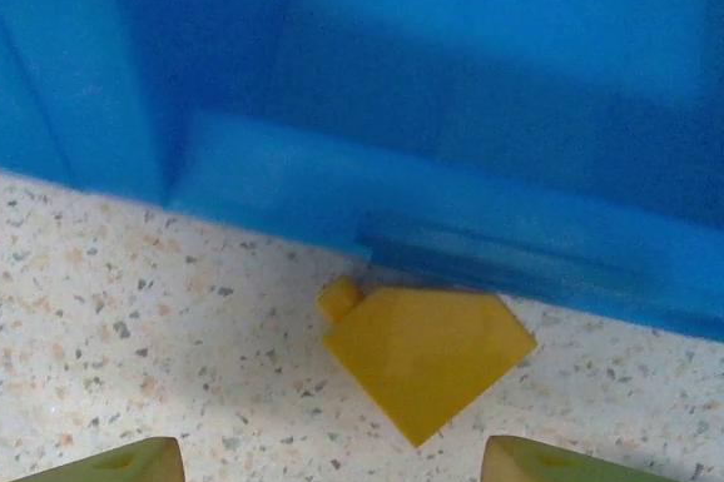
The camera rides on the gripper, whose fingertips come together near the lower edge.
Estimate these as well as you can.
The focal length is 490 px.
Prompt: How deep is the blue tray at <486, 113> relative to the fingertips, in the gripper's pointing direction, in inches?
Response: Close to 2.2 in.

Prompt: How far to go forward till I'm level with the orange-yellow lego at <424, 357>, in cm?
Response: About 0.9 cm along the axis.

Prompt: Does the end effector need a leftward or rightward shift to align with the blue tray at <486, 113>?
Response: Easy: right.

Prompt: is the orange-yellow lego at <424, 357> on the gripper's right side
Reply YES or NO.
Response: YES.

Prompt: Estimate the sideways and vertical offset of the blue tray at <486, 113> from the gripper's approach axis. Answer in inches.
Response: It's 1.5 in right and 2.2 in up in the gripper's frame.

